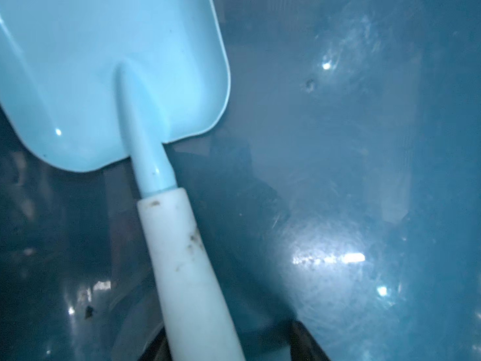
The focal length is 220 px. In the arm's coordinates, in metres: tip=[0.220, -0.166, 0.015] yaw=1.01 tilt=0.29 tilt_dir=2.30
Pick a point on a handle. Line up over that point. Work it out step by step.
Handle: at (206, 350)
Spot straight below the gripper: (237, 314)
Gap right in the image ≈ -0.012 m
Gap up in the image ≈ 0.009 m (measured parallel to the ground, though from here the point appears below the landing spot)
Image right, in the arm's axes = (cos(yaw), sin(yaw)) = (cos(1.01), sin(1.01)) = (0.532, 0.847)
Image up, in the arm's axes = (-sin(yaw), cos(yaw)) = (-0.847, 0.532)
Move = gap right × image right + gap up × image up = -0.012 × (0.532, 0.847) + 0.009 × (-0.847, 0.532) = (-0.014, -0.005) m
Target = tip + move = (0.220, -0.166) + (-0.014, -0.005) = (0.206, -0.171) m
Length of the move = √((-0.014)² + (-0.005)²) = 0.015 m
Lined up before moving (within 0.02 m)? 0.015 < 0.02, so yes
